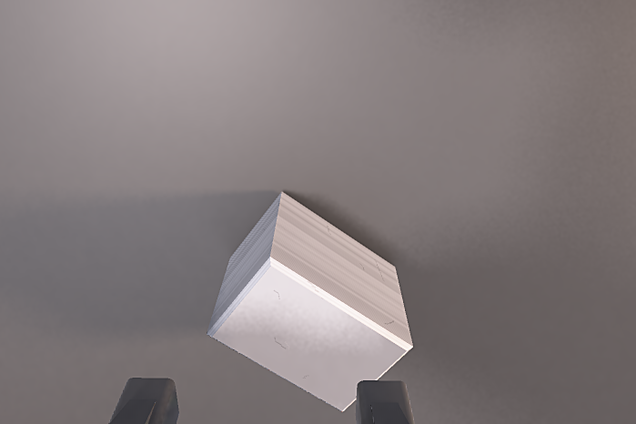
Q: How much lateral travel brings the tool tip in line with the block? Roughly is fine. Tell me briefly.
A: Maybe 0.01m right.
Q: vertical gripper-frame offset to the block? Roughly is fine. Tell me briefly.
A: Looks like 0.01m up.
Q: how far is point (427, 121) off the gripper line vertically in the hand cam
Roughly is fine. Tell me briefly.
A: Shift 0.05m up to line up.
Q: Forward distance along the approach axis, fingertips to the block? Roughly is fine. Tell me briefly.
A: The block: 0.02m.
